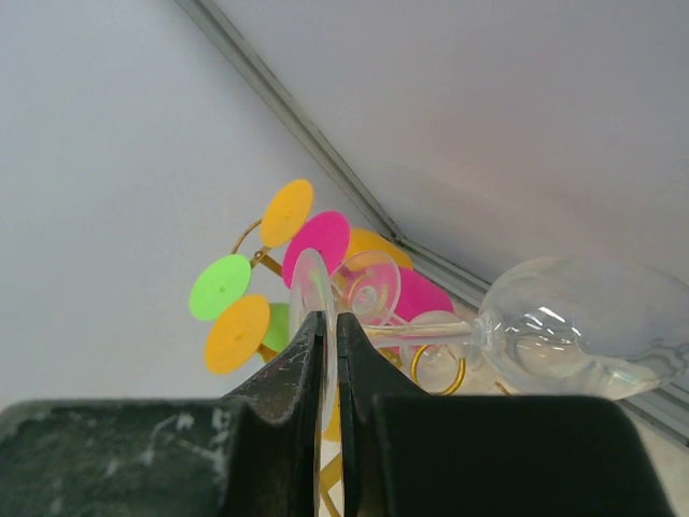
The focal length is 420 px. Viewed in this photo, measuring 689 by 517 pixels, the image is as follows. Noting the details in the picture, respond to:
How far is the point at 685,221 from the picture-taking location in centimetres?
27.1

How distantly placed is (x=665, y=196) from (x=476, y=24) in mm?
164

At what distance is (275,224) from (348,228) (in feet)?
0.35

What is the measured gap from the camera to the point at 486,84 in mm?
306

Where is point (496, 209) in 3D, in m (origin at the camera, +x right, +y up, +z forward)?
(0.165, 0.057, 0.456)

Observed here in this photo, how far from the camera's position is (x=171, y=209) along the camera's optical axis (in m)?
0.64

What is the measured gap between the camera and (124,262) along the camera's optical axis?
0.63m

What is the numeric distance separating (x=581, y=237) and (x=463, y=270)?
0.34m

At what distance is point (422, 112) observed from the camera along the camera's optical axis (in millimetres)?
402

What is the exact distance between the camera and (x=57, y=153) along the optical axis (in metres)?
0.54

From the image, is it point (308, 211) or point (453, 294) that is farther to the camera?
point (453, 294)

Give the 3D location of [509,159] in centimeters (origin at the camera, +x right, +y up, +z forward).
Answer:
(14.2, 8.7, 36.0)

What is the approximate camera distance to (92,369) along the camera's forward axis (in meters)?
0.67

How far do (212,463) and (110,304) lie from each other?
71.1cm

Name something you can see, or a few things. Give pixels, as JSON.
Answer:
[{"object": "clear wine glass", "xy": [581, 334]}]

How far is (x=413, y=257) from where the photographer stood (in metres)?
0.80

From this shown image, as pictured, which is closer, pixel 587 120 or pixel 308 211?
pixel 587 120
